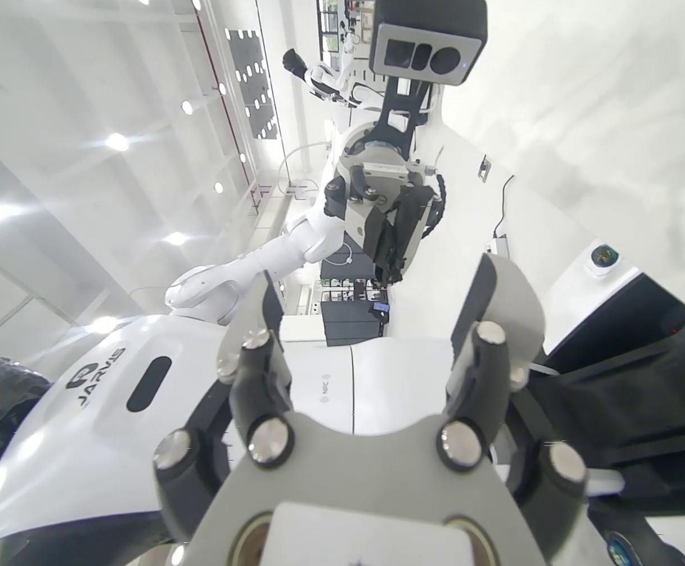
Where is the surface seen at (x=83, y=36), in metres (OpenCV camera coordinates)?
(-3.688, -3.537, 3.680)

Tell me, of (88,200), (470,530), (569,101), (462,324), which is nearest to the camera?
(470,530)

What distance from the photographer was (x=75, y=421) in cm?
31.6

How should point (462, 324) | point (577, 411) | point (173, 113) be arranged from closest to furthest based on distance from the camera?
point (462, 324), point (577, 411), point (173, 113)

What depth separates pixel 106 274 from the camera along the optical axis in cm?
423.4

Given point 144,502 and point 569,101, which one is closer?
point 569,101

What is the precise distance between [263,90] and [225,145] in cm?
171.0

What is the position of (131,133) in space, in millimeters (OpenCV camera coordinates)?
(-3497, -2534, 4418)

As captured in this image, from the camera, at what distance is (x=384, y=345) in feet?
1.344

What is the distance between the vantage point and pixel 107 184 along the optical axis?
163.87 inches

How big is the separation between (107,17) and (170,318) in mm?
6384

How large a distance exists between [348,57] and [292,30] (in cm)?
484.8

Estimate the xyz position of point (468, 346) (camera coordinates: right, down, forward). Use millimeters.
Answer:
(40, 20, 76)

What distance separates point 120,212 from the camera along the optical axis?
4.347 meters

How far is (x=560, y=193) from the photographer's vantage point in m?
0.225

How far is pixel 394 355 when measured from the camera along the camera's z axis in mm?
390

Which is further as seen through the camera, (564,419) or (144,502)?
(564,419)

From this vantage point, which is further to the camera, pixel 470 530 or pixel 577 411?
pixel 577 411

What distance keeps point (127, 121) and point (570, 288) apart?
6.190 meters

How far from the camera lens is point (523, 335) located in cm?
7.4

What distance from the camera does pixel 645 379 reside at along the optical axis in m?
0.429

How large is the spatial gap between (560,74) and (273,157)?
8.163 meters

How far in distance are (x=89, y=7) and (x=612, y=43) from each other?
651.9 cm
